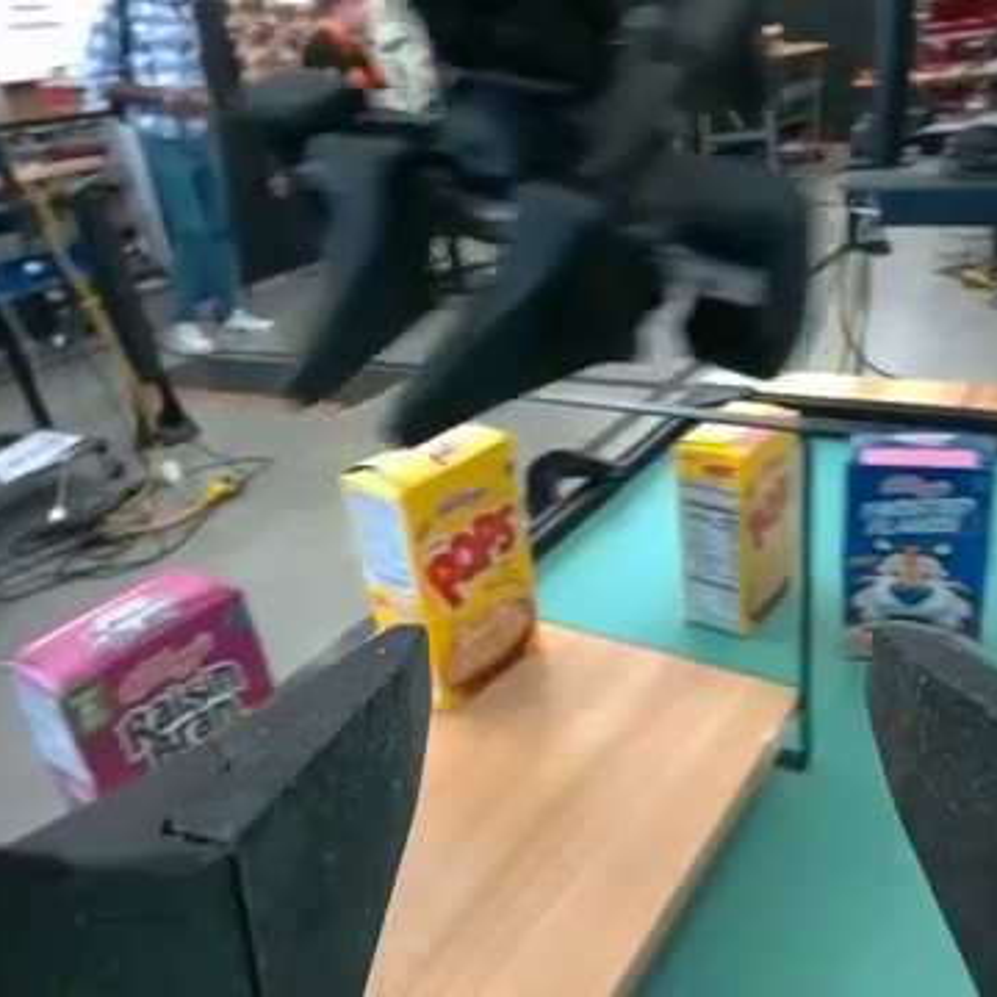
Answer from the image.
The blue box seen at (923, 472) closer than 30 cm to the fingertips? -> Nope
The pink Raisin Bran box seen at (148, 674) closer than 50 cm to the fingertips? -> Yep
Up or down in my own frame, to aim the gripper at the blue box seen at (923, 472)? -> Down
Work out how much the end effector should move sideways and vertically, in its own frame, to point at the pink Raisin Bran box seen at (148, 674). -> Left: 15.3 cm and down: 10.0 cm
